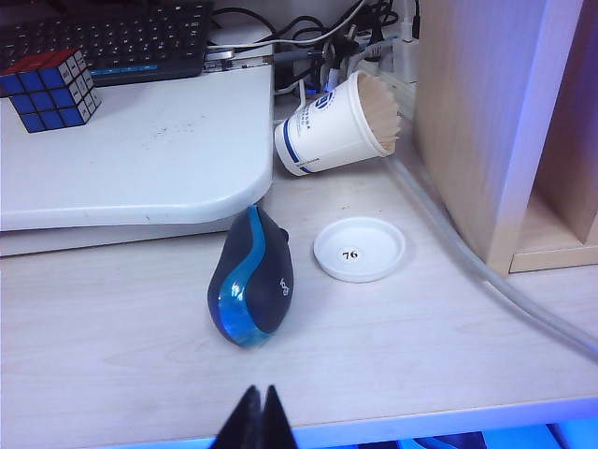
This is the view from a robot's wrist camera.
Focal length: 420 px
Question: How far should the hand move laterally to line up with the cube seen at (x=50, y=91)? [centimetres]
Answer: Looks like 23.4 centimetres to the left.

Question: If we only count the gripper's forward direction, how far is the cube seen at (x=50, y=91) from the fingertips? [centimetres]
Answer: Around 33.6 centimetres forward.

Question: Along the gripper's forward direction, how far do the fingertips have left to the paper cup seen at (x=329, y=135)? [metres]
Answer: 0.280 metres more.

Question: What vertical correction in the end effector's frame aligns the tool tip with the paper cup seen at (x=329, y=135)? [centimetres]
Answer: The up/down offset of the paper cup seen at (x=329, y=135) from the tool axis, in the gripper's frame, is 4.1 centimetres down.

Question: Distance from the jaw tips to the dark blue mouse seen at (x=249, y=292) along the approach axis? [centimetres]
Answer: 11.8 centimetres from the fingertips.

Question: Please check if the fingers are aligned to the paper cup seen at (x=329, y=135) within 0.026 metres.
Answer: No.

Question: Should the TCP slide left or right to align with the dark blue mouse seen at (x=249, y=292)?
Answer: Easy: left.

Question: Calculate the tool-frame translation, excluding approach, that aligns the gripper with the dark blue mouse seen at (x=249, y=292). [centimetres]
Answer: The gripper should go 2.4 centimetres to the left and 7.4 centimetres down.

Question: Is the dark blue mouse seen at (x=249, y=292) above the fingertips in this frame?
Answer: Yes.

